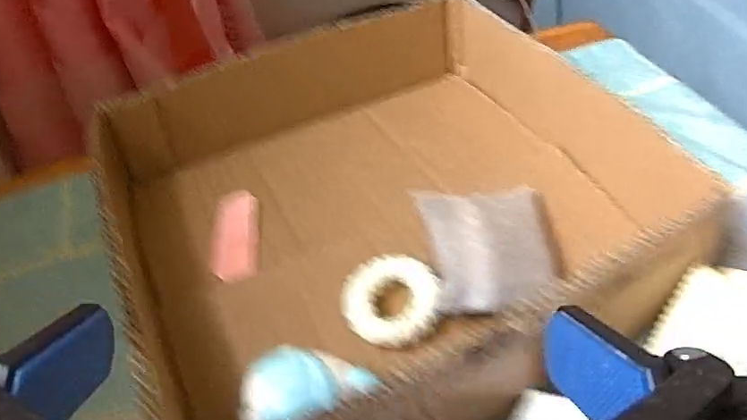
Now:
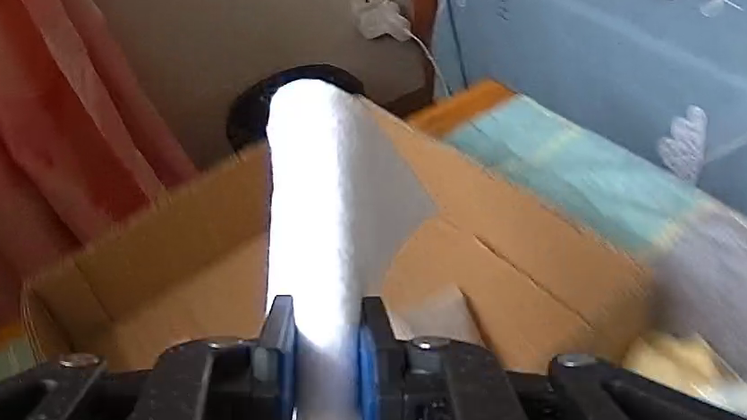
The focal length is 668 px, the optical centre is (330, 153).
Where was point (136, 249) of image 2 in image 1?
[216, 96]
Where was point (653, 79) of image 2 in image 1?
[746, 71]
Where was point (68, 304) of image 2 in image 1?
[137, 137]
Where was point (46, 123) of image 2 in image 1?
out of view
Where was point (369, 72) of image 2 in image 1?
hidden
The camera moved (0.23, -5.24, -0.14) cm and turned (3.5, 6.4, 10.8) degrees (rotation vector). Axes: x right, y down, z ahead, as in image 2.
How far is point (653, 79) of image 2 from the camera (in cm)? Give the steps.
Match in image 1: (746, 71)
Lens distortion: too large to triangulate
Depth: about 80.1 cm
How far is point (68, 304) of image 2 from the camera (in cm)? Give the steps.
Match in image 1: (137, 137)
Lens distortion: too large to triangulate
Depth: about 38.2 cm
